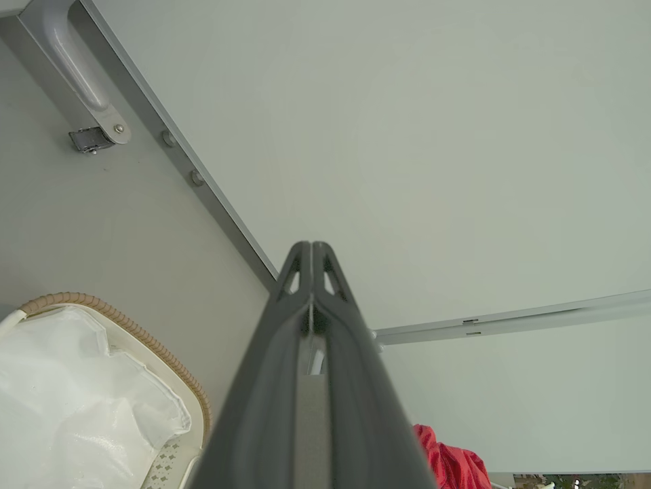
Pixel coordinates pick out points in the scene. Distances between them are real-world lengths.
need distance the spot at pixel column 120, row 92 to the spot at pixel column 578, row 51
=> The vector from the spot at pixel column 120, row 92 to the spot at pixel column 578, row 51 has a length of 756 mm.
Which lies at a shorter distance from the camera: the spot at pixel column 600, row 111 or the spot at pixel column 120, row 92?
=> Measured from the camera, the closer of the spot at pixel column 600, row 111 and the spot at pixel column 120, row 92 is the spot at pixel column 600, row 111.
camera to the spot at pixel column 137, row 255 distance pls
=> The distance from the camera to the spot at pixel column 137, row 255 is 560 mm.
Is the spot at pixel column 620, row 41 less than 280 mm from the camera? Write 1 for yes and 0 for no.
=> 0
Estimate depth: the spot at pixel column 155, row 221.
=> The depth of the spot at pixel column 155, row 221 is 609 mm.
